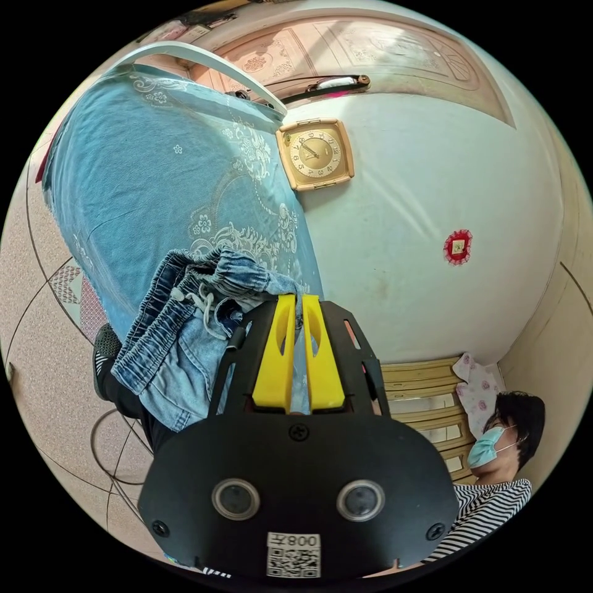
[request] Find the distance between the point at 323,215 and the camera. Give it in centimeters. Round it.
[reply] Looks like 117 centimeters.
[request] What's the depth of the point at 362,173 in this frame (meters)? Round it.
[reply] About 0.91 meters from the camera.
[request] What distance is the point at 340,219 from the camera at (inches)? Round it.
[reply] The camera is 46 inches from the point at 340,219.
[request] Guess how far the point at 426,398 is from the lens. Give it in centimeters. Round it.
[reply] The camera is 169 centimeters from the point at 426,398.
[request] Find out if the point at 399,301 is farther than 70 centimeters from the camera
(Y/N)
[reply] Y
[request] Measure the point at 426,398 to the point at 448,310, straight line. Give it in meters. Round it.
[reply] Close to 1.23 meters.
